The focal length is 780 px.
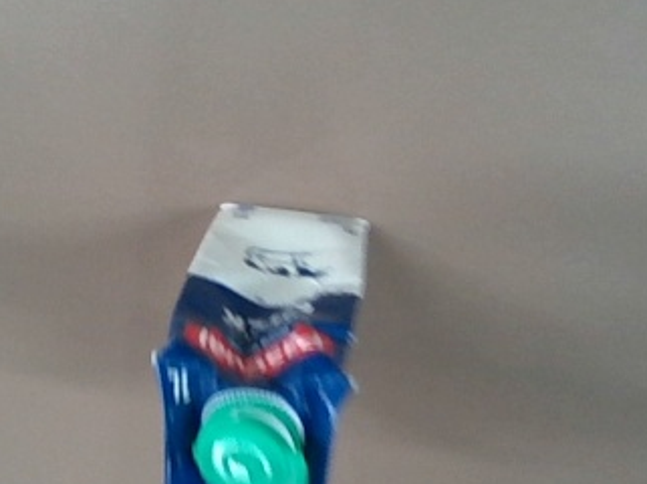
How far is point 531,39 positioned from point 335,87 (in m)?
0.091

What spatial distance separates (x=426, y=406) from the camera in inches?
17.00

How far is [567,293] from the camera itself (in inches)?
16.17

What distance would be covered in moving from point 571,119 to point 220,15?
17.3cm

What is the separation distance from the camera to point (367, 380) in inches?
16.88

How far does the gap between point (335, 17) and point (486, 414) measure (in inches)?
8.78

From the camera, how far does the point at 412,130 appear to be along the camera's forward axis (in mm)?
390

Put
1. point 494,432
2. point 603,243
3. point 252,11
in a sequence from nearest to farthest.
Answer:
1. point 252,11
2. point 603,243
3. point 494,432

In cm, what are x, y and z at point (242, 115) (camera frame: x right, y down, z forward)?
(-4.1, -6.1, 39.1)

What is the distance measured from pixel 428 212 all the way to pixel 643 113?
0.107 m

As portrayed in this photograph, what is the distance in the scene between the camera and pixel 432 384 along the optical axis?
428 millimetres

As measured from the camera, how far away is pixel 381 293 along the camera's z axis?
414 mm

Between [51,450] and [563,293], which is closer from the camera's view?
[563,293]

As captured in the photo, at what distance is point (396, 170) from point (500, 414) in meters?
0.148

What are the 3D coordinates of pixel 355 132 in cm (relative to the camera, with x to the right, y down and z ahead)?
(1.5, -5.3, 39.1)

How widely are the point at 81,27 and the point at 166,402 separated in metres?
0.227

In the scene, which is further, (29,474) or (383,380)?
(29,474)

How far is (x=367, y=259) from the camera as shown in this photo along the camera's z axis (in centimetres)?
41.0

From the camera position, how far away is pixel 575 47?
0.377 metres

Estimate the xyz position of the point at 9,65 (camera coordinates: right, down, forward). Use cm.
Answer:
(-15.8, -8.8, 38.7)

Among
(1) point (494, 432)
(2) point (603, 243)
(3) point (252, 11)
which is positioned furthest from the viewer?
(1) point (494, 432)

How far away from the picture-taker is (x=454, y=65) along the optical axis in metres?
0.382

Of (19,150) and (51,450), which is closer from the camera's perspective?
(19,150)
